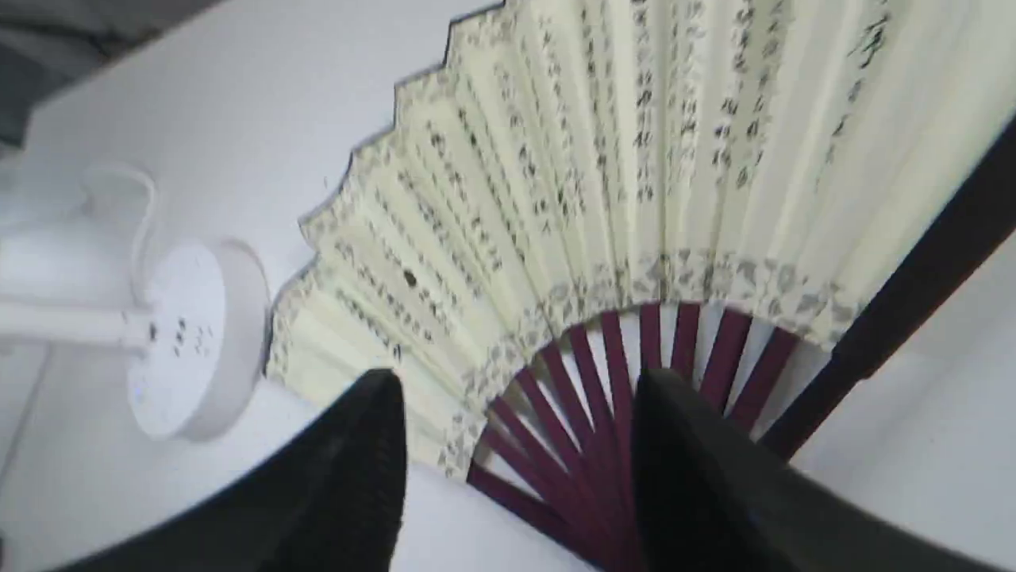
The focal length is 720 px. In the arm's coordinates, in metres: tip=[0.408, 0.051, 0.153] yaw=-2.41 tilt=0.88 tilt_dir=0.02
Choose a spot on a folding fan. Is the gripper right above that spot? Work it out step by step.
Folding fan: at (644, 161)
Going straight down, the gripper lands at: (828, 409)
Gap right in the image ≈ -0.078 m
Gap up in the image ≈ 0.102 m
Image right, in the arm's axes = (cos(yaw), sin(yaw)) = (cos(-2.41), sin(-2.41)) = (-0.744, -0.668)
Image up, in the arm's axes = (-sin(yaw), cos(yaw)) = (0.668, -0.744)
Move = gap right × image right + gap up × image up = -0.078 × (-0.744, -0.668) + 0.102 × (0.668, -0.744) = (0.126, -0.024) m
Target = tip + move = (0.408, 0.051) + (0.126, -0.024) = (0.534, 0.027) m
Length of the move = √(0.126² + (-0.024)²) = 0.128 m
Lined up (within 0.02 m)? 0.128 ≥ 0.02, so no
